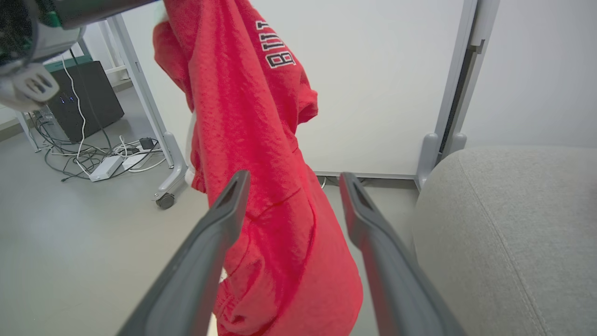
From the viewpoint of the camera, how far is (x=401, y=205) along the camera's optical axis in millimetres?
797

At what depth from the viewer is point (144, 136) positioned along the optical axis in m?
1.541

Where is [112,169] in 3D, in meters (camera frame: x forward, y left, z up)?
(1.157, 0.954, -0.019)

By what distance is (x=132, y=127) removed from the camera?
1715mm

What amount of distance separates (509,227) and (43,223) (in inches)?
56.69

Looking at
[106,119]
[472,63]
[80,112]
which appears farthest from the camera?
[106,119]

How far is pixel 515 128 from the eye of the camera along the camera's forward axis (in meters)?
0.638

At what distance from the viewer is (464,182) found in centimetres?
37.4

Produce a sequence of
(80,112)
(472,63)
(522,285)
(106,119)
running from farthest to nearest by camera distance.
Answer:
(106,119) → (80,112) → (472,63) → (522,285)

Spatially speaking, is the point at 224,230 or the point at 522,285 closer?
the point at 224,230

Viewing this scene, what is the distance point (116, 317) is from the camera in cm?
54.9

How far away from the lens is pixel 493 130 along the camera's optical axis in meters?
0.655

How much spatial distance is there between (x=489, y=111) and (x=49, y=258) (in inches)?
57.49

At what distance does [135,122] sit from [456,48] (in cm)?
210.7

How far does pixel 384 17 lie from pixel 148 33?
0.696 m

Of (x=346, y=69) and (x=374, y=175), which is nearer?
(x=346, y=69)

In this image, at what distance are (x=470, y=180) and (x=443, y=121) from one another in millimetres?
376

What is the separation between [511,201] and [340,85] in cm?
49.9

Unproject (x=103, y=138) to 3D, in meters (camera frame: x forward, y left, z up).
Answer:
(1.552, 1.355, 0.193)

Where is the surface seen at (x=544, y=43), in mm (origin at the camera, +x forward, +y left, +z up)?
(509, -600, 299)

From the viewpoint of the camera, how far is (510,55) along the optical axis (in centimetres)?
54.2

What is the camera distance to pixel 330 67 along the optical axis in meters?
0.650

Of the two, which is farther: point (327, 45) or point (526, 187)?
point (327, 45)
